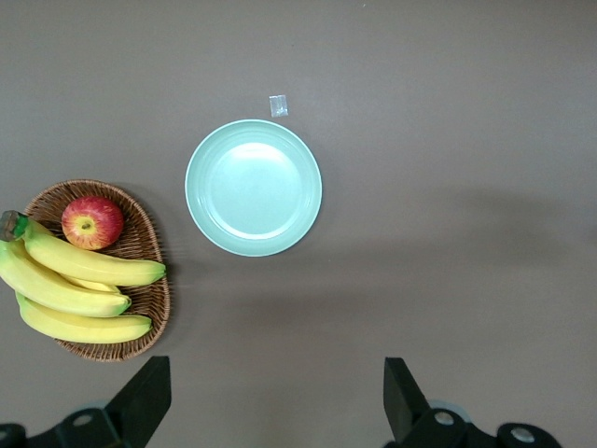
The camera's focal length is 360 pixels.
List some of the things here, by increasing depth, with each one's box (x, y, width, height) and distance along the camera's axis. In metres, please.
1. red apple: [62, 196, 62, 54]; 0.478 m
2. yellow banana bunch: [0, 211, 165, 132]; 0.483 m
3. clear tape piece: [270, 95, 18, 23]; 0.527 m
4. turquoise plate: [186, 119, 136, 138]; 0.540 m
5. brown wicker basket: [24, 179, 147, 183]; 0.543 m

